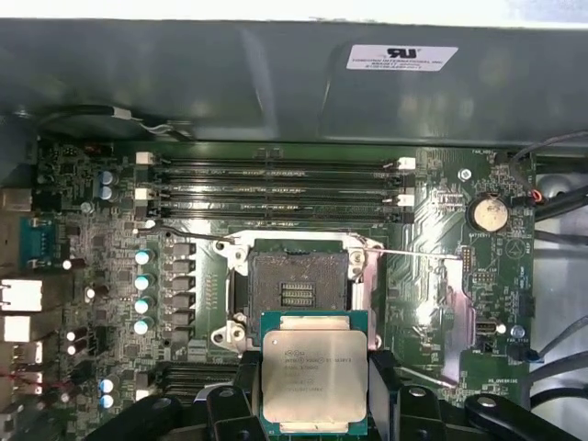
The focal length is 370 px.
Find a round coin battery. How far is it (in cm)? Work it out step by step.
Location: (487, 214)
Endpoints: (473, 199), (502, 228)
Size in pixels = sqrt((502 - 473)^2 + (228 - 199)^2) = 41 px
Real size ≈ 2.3 cm
Depth = focal length * real size / size in pixels = 370 * 2.3 / 41 = 20.8 cm
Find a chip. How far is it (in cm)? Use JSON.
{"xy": [315, 375], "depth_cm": 14.8}
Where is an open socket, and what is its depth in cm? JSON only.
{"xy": [296, 283], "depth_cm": 21.8}
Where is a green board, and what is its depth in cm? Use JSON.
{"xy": [427, 303], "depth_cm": 22.0}
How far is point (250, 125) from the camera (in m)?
0.187
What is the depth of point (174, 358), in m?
0.222
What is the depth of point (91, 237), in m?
0.222
